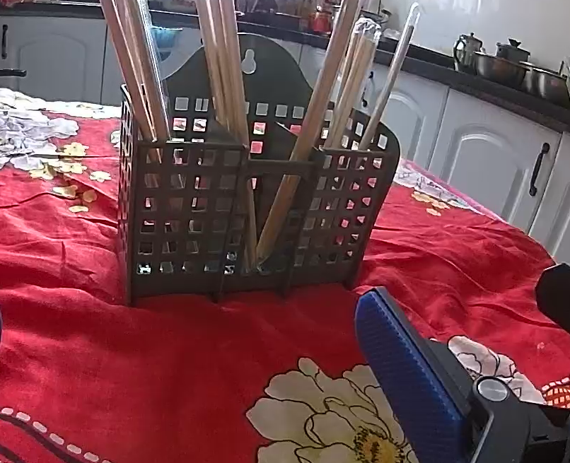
closest to cam between point column 421, row 287 and point column 24, row 256? Answer: point column 24, row 256
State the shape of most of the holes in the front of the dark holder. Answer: Most of the holes are square.
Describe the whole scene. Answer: A dark holder with a grid of openings stands on a red cloth with a floral pattern, holding several long, thin sticks. A blue and black gripper finger reaches in from the lower right. Behind the table are white cabinets with a dark countertop, and metal pots sit on it at the right.
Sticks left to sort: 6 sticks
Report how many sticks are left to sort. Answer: There are 6 sticks left to sort.
Pick the nearer of point column 23, row 50 and point column 255, row 131. Answer: point column 255, row 131
Which object lies further away from the lens, the plastic-wrapped wooden chopsticks located at column 134, row 45 or the dark perforated plastic caddy located at column 254, row 211? Answer: the dark perforated plastic caddy
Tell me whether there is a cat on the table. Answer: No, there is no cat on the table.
